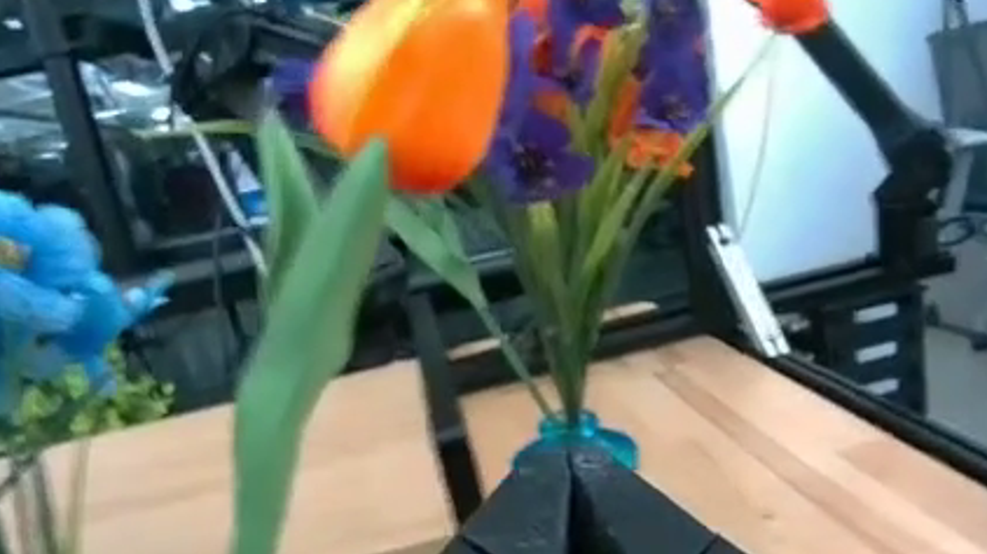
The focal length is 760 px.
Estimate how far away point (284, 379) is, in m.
0.156
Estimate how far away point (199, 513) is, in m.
0.280
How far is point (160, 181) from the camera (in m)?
1.182
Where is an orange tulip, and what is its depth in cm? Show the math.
Pixel: (424, 68)
Edge pixels: (352, 19), (500, 109)
Apparent size = sqrt((500 - 352)^2 + (109 - 19)^2) = 173 px
Physical size ≈ 3.3 cm
Depth = focal length * physical size / apparent size = 760 * 3.3 / 173 = 14.5 cm
